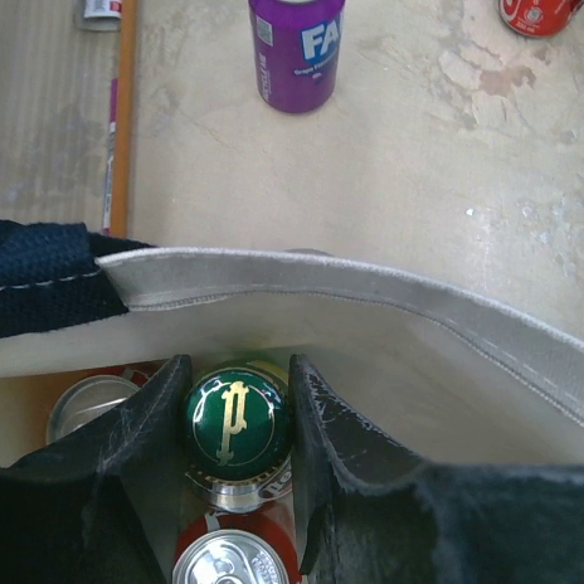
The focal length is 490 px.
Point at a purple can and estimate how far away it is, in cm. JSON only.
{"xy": [295, 14], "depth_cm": 30.6}
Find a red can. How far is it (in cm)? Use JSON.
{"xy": [538, 8], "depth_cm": 39.0}
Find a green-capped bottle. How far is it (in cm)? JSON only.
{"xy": [244, 444], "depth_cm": 8.3}
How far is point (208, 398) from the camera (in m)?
0.114
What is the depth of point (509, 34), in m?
0.426
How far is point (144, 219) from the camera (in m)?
0.388
